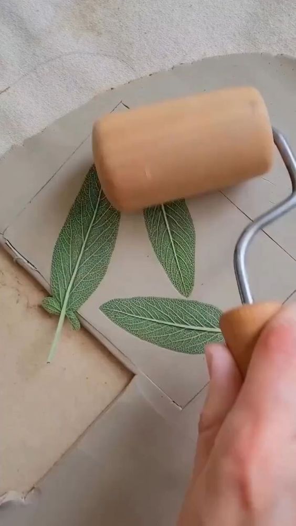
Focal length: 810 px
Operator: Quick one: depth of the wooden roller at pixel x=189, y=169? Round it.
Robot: Looking through the camera, the wooden roller at pixel x=189, y=169 is about 0.31 m away.
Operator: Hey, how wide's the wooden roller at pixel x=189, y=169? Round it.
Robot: The wooden roller at pixel x=189, y=169 is approximately 0.07 m in width.
